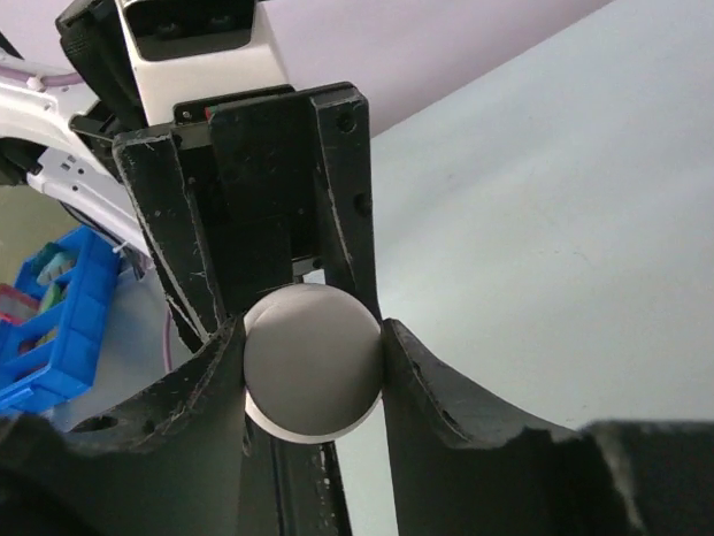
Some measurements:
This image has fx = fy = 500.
Comparing the surface at (428, 177) and the surface at (485, 459), the more distant object is the surface at (428, 177).
Measured from the camera, the surface at (499, 178) is 63 cm away.
Relative to the camera, the surface at (685, 162) sits at a depth of 53 cm.
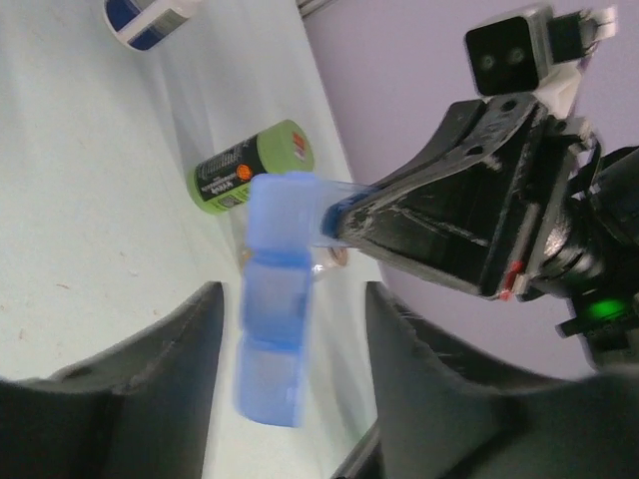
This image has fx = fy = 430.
Comparing the surface at (316, 379) and the surface at (507, 68), the more distant object is the surface at (316, 379).
Measured from the camera, the surface at (458, 181) is 21 cm away.
Relative to the camera, the surface at (44, 106) sits at a depth of 28 cm.
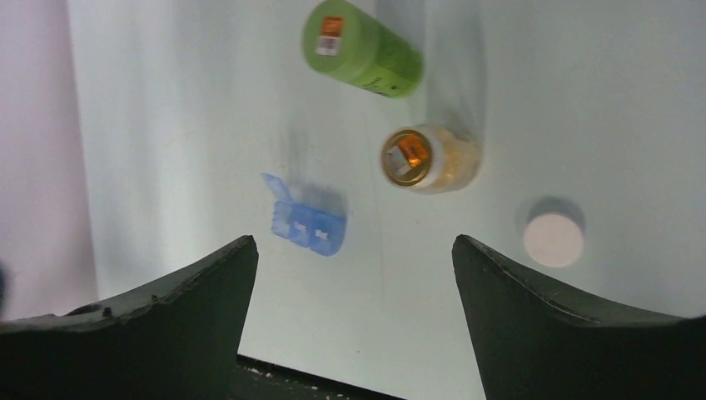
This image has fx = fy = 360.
Comparing the surface at (625, 25) and the surface at (316, 184), the more distant object is the surface at (316, 184).
Measured from the camera, the surface at (539, 276) is 10 cm away.
Relative to the camera, the surface at (673, 130) sits at a depth of 23 cm.
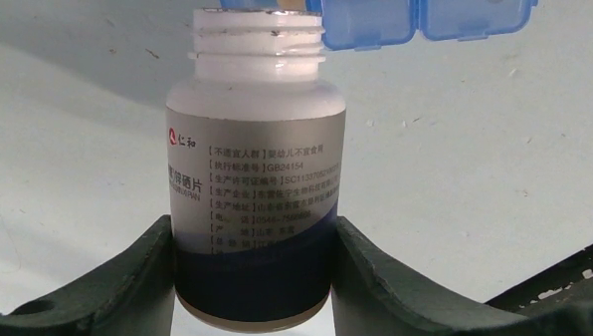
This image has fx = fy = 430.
Comparing the surface at (460, 94) and the surface at (82, 331), the more distant object is the surface at (460, 94).
Measured from the camera, the surface at (492, 153) is 18 cm away.
Relative to the camera, the surface at (269, 229) sits at a depth of 11 cm.
